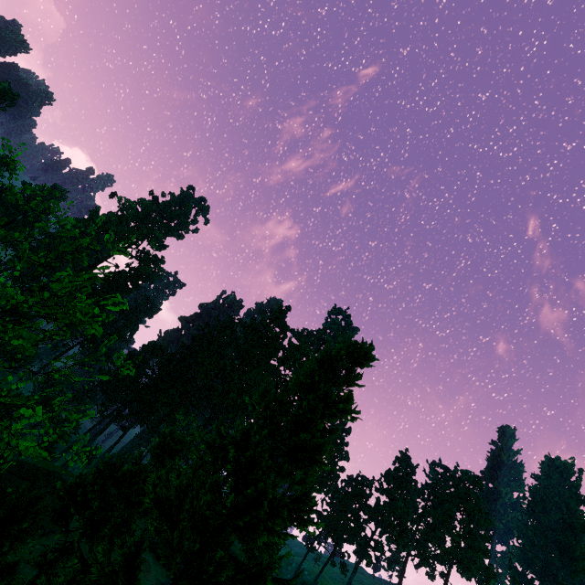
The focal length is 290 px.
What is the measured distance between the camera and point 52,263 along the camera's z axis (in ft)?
31.9

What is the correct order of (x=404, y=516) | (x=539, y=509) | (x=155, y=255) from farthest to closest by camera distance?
(x=539, y=509) → (x=155, y=255) → (x=404, y=516)

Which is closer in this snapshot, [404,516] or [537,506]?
[404,516]

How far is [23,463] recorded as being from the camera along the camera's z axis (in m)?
27.2

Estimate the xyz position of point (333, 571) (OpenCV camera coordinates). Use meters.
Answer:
(10.47, 71.90, 75.31)

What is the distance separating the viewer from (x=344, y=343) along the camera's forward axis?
63.8ft

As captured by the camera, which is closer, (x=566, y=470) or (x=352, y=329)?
(x=352, y=329)

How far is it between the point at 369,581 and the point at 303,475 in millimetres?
93263

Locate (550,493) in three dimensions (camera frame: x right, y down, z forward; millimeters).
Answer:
(65438, 50845, 74125)

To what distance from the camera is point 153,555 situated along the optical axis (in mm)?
47000

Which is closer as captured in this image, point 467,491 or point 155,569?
point 155,569

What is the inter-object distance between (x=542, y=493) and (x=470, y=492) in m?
36.2

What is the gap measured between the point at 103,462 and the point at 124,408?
2995 centimetres

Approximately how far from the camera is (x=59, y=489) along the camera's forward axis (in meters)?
20.2

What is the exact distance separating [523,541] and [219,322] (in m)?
93.7

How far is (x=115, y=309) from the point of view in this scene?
8500 mm

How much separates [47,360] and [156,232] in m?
48.6

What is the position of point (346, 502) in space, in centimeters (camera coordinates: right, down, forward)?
(1066, 4113, 5734)

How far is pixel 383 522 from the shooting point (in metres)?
51.5

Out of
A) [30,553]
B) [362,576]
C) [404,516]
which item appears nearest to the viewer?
[30,553]

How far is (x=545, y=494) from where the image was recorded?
241 ft

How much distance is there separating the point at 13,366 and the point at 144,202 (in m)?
65.5

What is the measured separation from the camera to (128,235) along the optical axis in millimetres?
61031
